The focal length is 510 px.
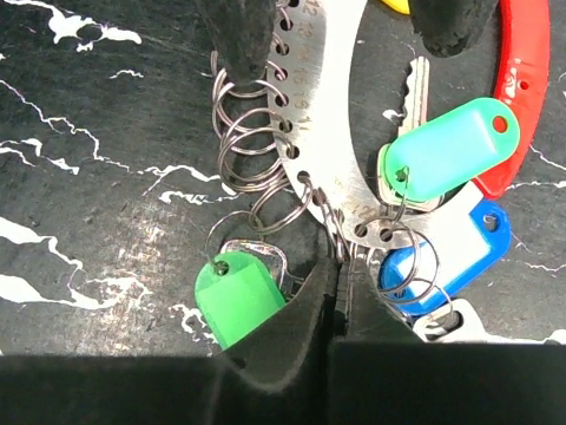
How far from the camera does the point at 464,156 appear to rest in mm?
152

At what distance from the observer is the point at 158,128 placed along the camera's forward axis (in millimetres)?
163

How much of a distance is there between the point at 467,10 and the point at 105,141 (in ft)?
0.38

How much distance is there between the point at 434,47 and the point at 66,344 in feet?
0.41

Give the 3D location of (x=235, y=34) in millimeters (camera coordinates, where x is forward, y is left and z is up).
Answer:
(76, 7, 26)

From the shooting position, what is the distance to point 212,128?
6.42 inches

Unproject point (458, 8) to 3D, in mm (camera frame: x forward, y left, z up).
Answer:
(86, -31, 36)

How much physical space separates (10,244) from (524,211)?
158 millimetres

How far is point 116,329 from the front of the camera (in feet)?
0.51

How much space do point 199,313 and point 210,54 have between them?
8.0 cm

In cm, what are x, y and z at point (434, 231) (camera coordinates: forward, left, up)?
(15.6, -4.8, -0.6)

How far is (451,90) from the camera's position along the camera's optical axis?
0.17 meters

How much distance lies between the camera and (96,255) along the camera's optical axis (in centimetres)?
15.7

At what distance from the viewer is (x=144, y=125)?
0.533 feet

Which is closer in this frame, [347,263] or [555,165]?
[347,263]

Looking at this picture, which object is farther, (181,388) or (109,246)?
(109,246)

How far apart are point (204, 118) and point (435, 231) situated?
0.08 meters

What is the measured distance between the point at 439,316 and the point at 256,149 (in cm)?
7.8

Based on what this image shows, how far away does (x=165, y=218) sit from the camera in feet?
0.52

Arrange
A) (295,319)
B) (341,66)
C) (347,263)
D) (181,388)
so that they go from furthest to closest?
(341,66), (347,263), (295,319), (181,388)

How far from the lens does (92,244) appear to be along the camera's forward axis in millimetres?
158

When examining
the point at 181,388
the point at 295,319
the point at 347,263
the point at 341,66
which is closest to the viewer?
the point at 181,388
